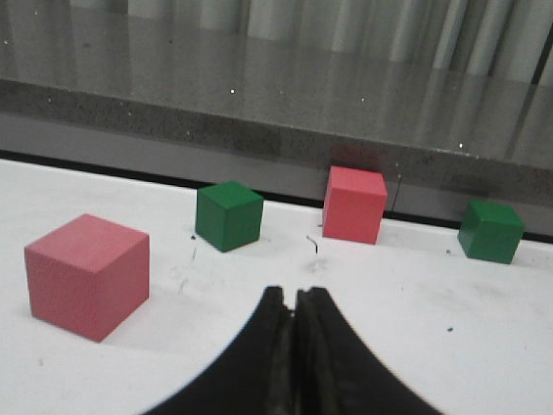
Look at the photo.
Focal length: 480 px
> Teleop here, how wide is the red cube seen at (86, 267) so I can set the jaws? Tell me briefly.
0.093 m wide.
